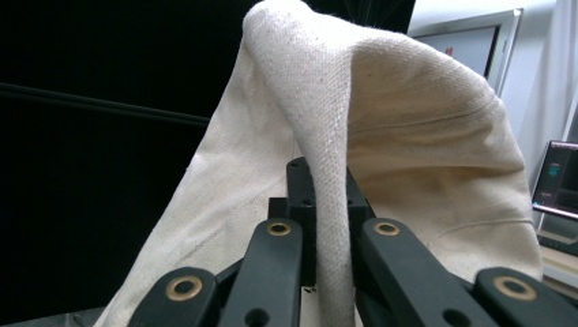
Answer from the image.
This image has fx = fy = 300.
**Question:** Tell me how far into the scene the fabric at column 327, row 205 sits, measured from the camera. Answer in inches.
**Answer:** ~3.1 inches

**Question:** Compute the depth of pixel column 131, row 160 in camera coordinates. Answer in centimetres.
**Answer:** ~106.2 centimetres

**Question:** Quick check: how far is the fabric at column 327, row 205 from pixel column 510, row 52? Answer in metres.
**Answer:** ~1.518 metres

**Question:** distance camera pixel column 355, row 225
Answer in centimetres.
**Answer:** ~8.1 centimetres

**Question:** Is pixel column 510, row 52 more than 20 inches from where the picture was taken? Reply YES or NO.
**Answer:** YES

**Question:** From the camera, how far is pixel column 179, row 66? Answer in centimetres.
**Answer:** ~107.2 centimetres

